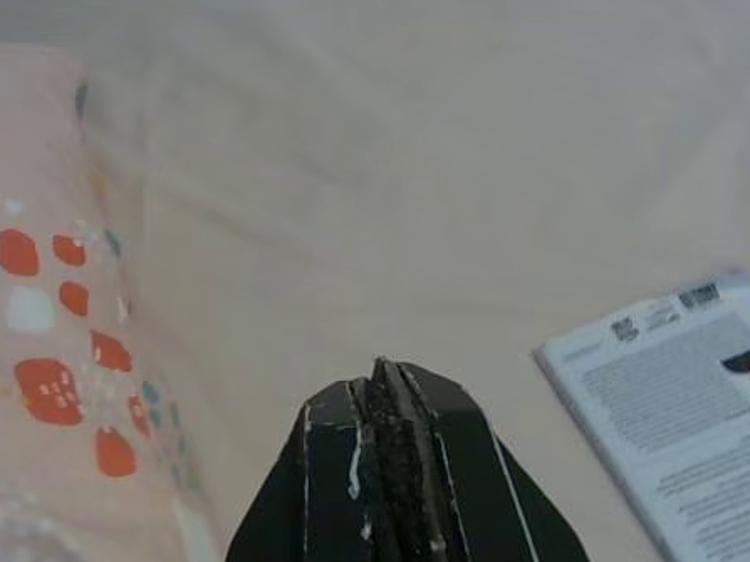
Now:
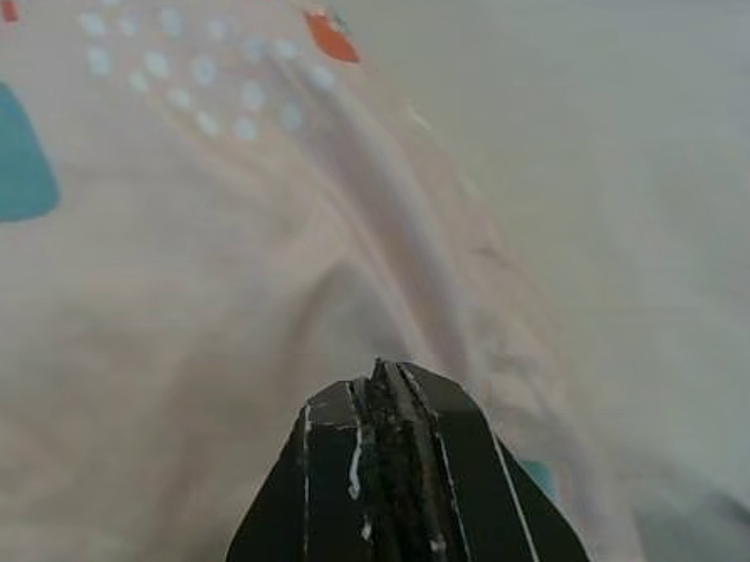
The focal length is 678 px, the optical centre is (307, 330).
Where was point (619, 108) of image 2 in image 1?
hidden
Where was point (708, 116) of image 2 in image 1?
hidden
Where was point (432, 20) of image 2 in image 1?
[270, 317]
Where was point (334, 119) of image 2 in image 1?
out of view
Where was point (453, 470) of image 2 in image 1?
on the gripper
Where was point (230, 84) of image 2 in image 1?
[5, 553]
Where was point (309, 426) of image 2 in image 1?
on the gripper
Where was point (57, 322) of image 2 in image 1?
out of view
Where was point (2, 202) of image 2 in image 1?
out of view
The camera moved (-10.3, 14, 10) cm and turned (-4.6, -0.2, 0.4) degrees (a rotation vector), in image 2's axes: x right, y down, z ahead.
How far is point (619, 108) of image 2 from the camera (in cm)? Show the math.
In image 1: hidden, so can't triangulate
Depth by eye ≈ 35.5 cm
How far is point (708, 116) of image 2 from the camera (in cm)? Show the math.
In image 1: hidden, so can't triangulate
Depth by eye ≈ 34.5 cm
